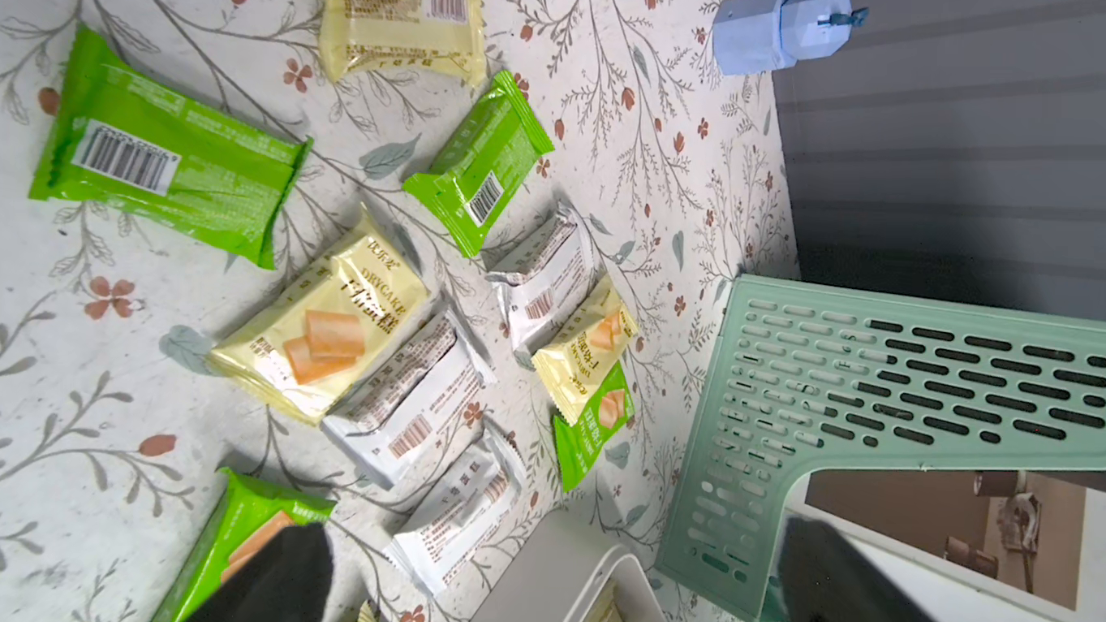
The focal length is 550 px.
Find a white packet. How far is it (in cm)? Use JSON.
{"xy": [475, 493], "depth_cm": 29.4}
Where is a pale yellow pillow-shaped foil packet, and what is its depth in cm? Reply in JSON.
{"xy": [318, 337], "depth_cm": 22.6}
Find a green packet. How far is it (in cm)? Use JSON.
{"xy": [151, 154], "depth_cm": 18.5}
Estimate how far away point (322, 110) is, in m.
0.24
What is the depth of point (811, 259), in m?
0.68
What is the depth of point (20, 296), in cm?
17.4
